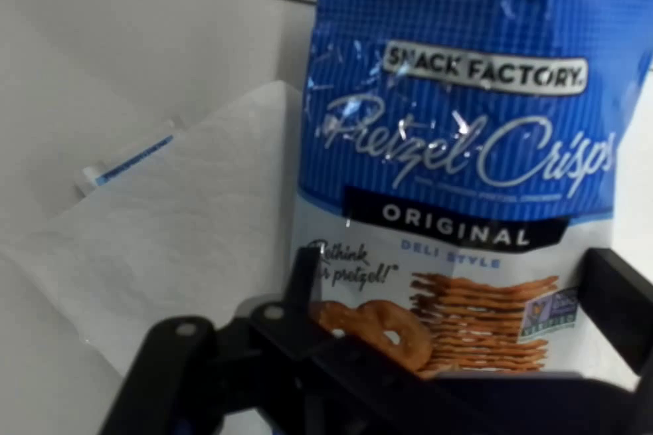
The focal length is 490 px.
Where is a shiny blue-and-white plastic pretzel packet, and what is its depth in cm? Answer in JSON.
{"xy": [455, 153], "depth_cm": 13.1}
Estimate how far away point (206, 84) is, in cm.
19.6
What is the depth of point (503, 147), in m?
0.13
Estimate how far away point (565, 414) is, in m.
0.09
